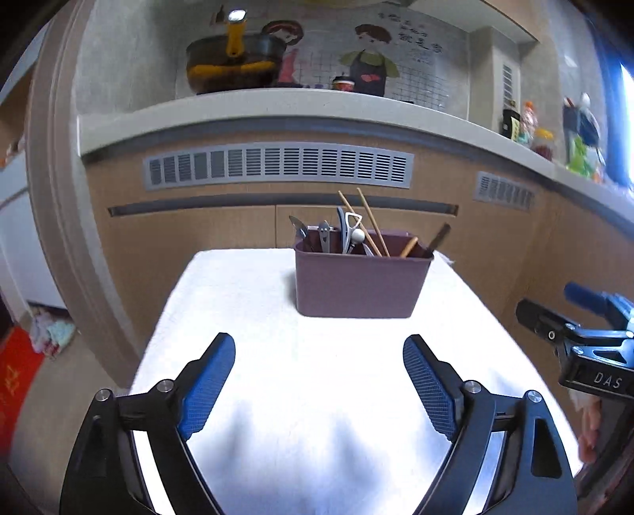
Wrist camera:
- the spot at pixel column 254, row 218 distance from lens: 50 cm
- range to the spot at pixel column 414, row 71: 76 cm
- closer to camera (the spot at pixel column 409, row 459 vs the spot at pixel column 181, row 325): the spot at pixel column 409, row 459
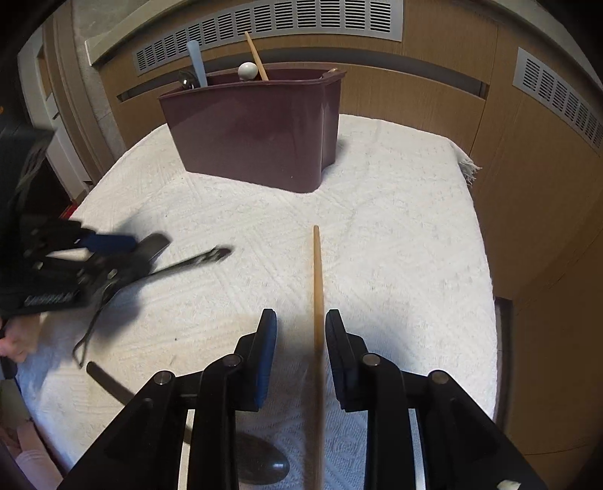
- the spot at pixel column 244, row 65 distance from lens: 17 cm
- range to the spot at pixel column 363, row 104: 31 cm
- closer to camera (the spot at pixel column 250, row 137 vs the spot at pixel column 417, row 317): the spot at pixel column 417, row 317
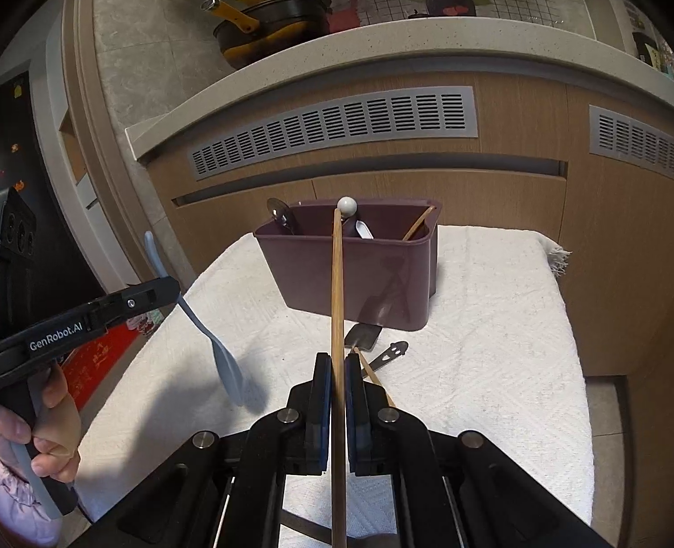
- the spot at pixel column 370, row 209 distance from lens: 29 cm
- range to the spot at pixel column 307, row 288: 30 cm
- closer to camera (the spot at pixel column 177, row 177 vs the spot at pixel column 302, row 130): the spot at pixel column 302, row 130
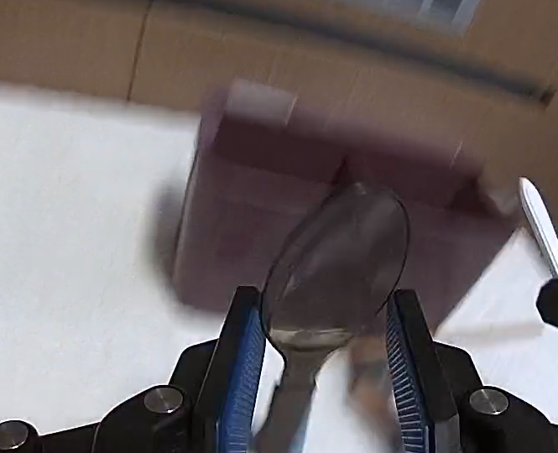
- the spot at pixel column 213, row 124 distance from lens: 26 cm
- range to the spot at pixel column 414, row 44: 45 cm
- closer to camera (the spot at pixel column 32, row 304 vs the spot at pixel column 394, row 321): the spot at pixel column 394, row 321
